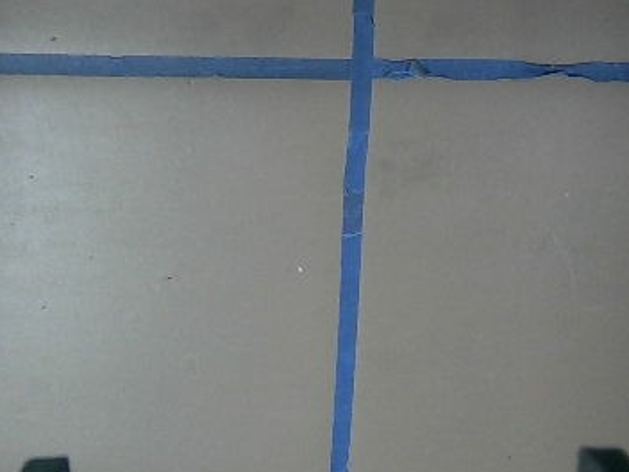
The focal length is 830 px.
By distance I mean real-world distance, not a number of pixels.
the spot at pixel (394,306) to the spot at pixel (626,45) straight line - 17.0 cm
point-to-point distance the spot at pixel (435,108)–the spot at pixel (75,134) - 17.5 cm
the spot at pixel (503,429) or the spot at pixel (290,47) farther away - the spot at pixel (503,429)
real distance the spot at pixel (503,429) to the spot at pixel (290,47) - 23.7 cm
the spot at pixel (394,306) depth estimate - 43.8 cm
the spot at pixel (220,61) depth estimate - 38.8 cm
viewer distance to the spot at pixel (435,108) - 40.3 cm
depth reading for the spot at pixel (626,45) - 39.9 cm
